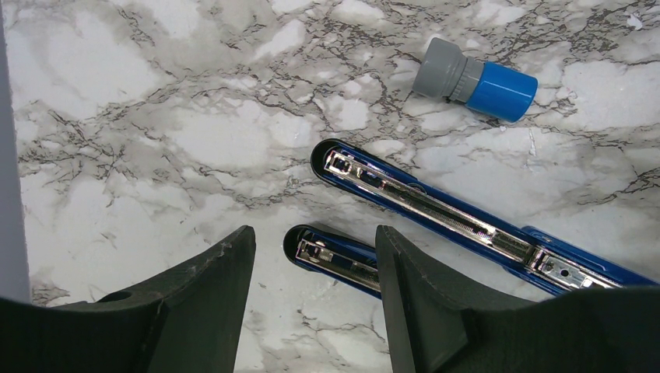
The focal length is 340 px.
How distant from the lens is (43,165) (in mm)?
282

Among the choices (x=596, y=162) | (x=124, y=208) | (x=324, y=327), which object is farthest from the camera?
(x=124, y=208)

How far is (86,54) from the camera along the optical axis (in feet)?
0.88

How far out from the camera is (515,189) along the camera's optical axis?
0.21 m

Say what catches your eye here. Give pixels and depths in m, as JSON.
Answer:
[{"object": "blue stapler", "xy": [436, 214], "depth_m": 0.199}, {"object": "marble bench", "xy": [156, 116], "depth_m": 0.258}, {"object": "blue-capped cylinder", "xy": [475, 79], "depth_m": 0.187}]

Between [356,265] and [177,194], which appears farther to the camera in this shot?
[177,194]

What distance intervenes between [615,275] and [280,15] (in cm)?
26.6

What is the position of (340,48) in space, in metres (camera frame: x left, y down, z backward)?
(-0.005, -0.096, -0.228)

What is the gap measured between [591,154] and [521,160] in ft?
0.13

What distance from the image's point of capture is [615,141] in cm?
19.9

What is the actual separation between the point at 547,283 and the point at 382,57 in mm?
170

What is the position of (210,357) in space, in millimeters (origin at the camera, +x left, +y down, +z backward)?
(34, 46, -92)

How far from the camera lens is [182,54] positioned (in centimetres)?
25.1

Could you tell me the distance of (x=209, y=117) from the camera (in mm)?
249

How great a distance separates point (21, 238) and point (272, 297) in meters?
0.23

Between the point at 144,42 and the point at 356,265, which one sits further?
the point at 144,42

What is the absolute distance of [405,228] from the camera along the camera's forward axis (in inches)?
8.91

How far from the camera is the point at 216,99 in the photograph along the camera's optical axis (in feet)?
0.81
